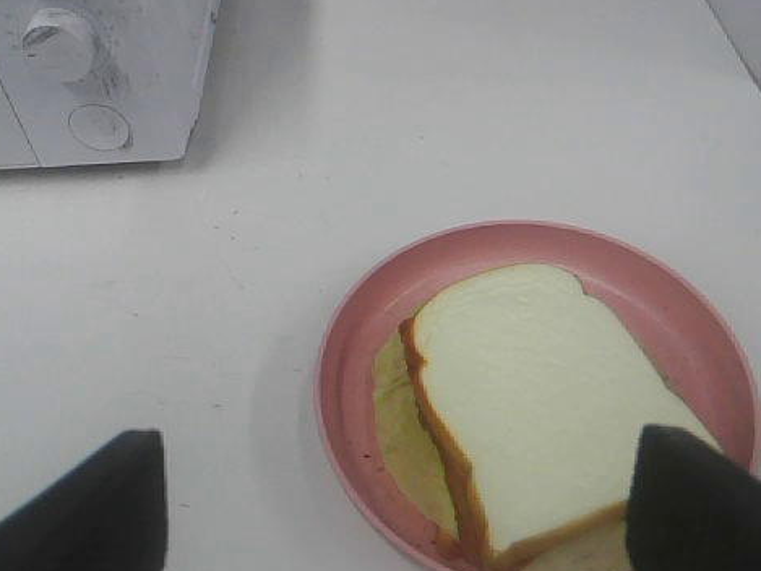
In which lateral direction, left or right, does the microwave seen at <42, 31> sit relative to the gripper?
Left
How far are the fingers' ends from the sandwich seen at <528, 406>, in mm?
239 mm
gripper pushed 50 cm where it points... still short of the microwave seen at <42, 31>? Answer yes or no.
No
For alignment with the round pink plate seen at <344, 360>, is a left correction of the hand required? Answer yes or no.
Yes
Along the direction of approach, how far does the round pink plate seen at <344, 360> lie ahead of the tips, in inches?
10.6 in
